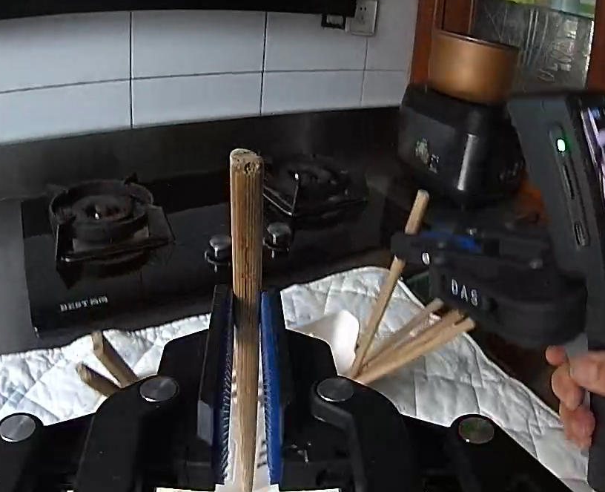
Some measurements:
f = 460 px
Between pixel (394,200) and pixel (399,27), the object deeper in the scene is pixel (399,27).
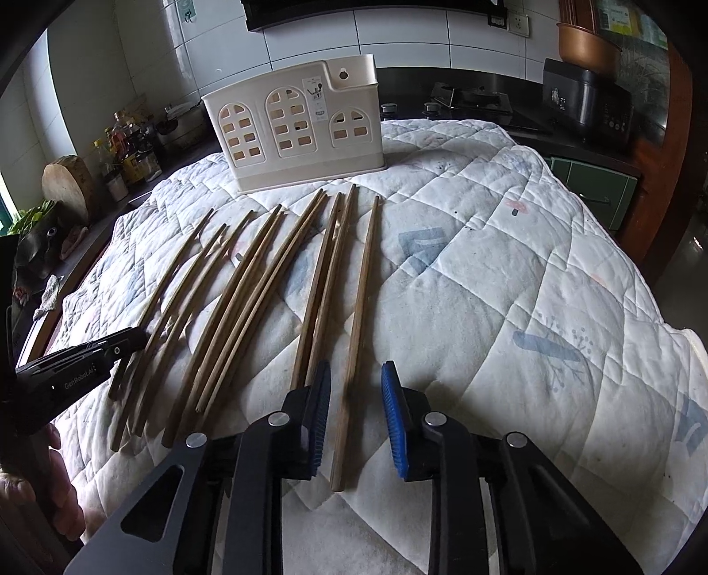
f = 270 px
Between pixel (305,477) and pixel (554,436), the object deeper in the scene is pixel (554,436).
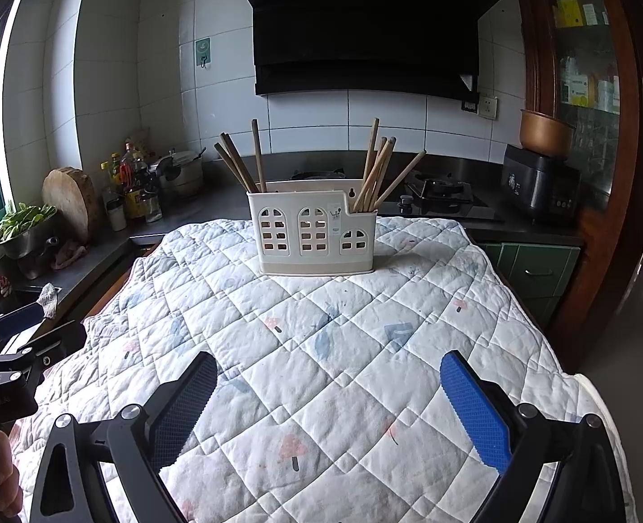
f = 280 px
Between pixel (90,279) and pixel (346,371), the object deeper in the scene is pixel (90,279).
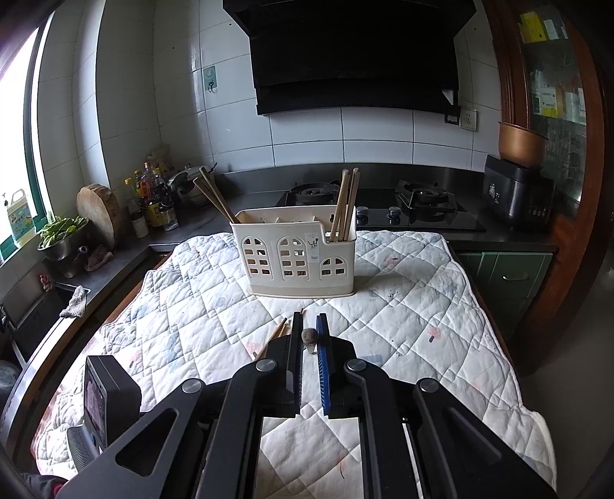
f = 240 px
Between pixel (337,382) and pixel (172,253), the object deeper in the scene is pixel (172,253).
